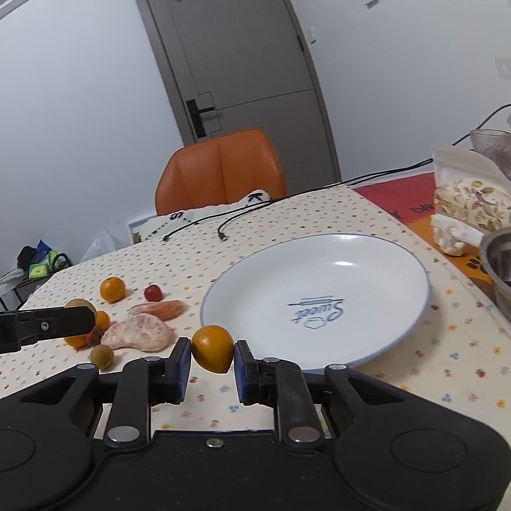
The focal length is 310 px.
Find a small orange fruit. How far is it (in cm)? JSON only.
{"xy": [211, 342], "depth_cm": 14.2}
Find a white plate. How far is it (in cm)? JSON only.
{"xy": [314, 302], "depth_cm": 29.4}
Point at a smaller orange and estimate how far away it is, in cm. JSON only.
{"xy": [106, 320], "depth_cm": 37.6}
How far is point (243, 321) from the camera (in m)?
0.297
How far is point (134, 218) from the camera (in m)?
1.895
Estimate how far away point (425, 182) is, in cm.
51.6
